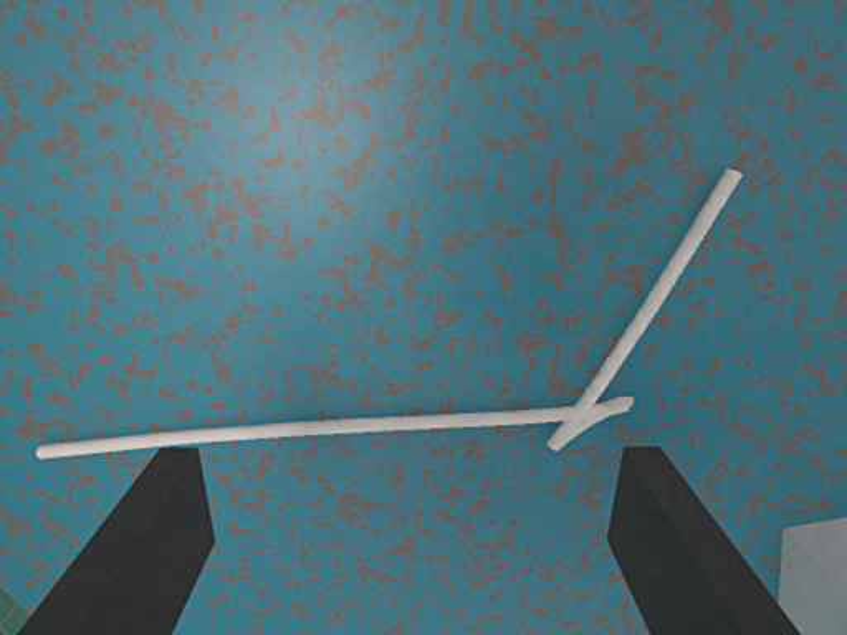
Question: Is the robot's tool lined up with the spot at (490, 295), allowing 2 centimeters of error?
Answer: no

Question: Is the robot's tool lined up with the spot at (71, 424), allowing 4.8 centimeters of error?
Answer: no

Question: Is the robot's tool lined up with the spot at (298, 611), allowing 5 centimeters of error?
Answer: no

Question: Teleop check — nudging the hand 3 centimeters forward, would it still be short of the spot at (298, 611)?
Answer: yes

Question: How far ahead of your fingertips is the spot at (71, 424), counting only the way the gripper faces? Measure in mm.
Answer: 43 millimeters

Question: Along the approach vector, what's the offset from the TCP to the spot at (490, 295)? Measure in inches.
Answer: 1.8 inches

